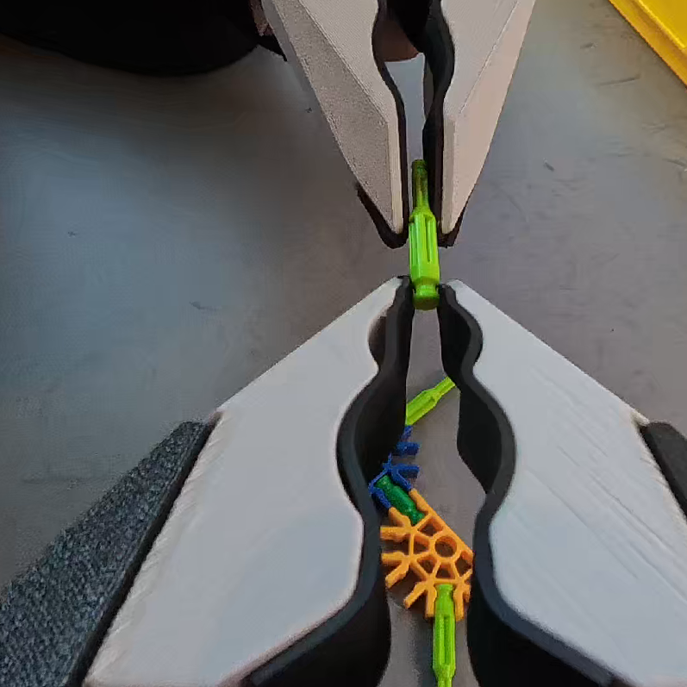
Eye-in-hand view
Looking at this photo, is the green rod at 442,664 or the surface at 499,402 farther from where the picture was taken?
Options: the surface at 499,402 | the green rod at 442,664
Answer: the green rod at 442,664
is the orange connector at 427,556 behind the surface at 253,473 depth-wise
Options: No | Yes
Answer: Yes
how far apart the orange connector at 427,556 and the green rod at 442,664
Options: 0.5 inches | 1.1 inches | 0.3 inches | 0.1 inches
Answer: 1.1 inches
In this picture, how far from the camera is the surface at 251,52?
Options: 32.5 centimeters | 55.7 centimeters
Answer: 32.5 centimeters
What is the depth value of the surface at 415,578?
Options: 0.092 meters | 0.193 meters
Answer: 0.193 meters
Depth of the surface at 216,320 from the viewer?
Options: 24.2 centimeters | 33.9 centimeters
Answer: 24.2 centimeters
